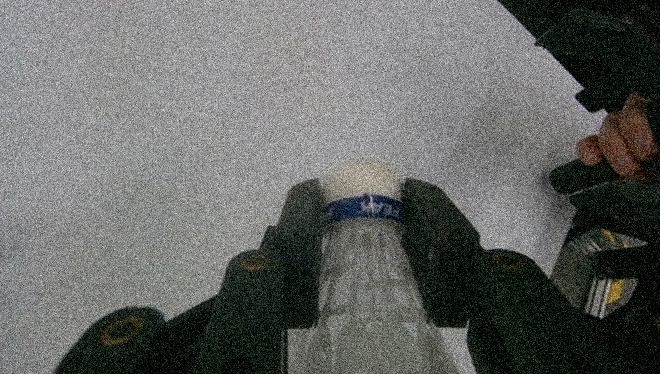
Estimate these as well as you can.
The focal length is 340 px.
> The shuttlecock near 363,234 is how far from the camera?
0.089 m
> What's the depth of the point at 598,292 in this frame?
1.282 m
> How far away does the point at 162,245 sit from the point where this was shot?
0.174 m
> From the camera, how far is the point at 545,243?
0.271 m
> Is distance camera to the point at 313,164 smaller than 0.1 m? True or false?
false
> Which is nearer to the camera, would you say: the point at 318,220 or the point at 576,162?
the point at 318,220
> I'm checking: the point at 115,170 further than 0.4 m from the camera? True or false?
false
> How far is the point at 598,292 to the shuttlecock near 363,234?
1.615 m
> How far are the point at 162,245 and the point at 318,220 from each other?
0.122 m
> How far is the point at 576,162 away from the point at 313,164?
0.201 m
